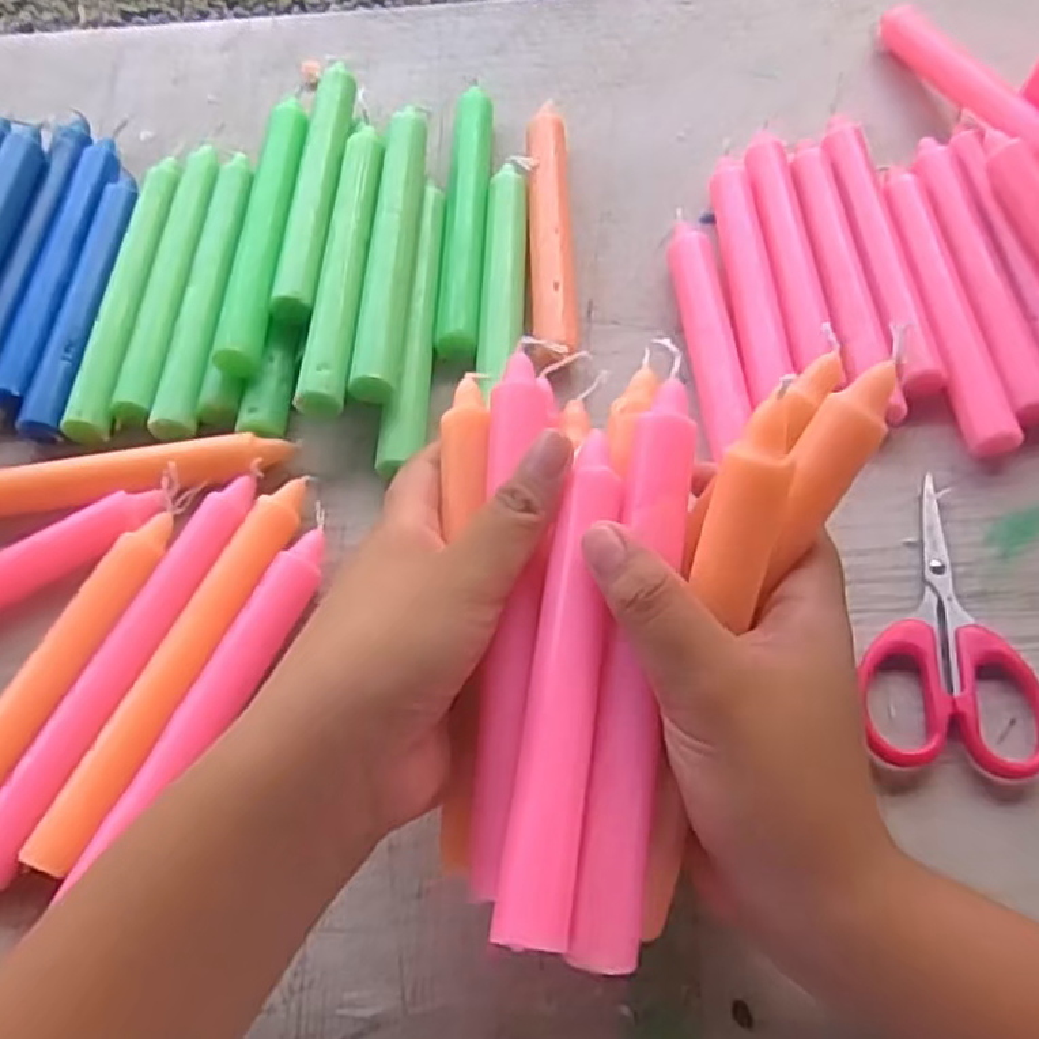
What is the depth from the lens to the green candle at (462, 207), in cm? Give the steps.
Opposite edges: (476, 87), (453, 359)
Physical span parallel to the image plane: about 13.0 cm
Span in pixels = sqrt((476 - 453)^2 + (359 - 87)^2) = 273 px
Focal length: about 900 px
Distance from the camera = focal length * physical span / span in pixels = 900 * 13.0 / 273 = 42.9 cm
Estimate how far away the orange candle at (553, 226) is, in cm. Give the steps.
Opposite edges: (548, 103), (554, 344)
Physical span parallel to the image plane: about 11.3 cm
Span in pixels = sqrt((554 - 548)^2 + (344 - 103)^2) = 241 px
Distance from the camera = focal length * physical span / span in pixels = 900 * 11.3 / 241 = 42.2 cm
